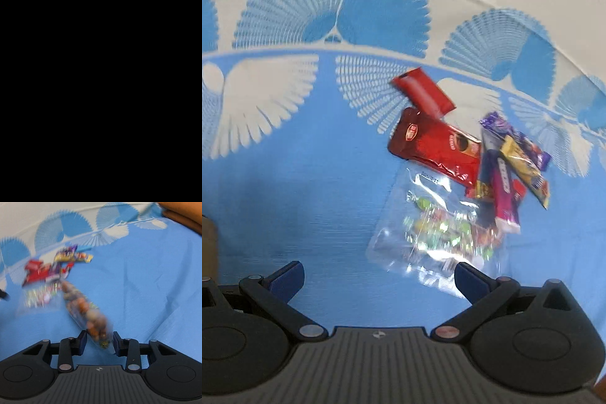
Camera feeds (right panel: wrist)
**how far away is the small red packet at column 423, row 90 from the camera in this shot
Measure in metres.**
0.287 m

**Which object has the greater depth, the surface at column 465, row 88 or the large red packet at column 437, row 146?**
The surface at column 465, row 88

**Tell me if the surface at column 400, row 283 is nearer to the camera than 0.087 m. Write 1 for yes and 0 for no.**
0

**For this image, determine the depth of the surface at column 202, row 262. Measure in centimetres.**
14.0 cm

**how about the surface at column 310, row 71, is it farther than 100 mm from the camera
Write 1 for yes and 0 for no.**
1

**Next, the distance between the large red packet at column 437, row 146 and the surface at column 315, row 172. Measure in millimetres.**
143 mm

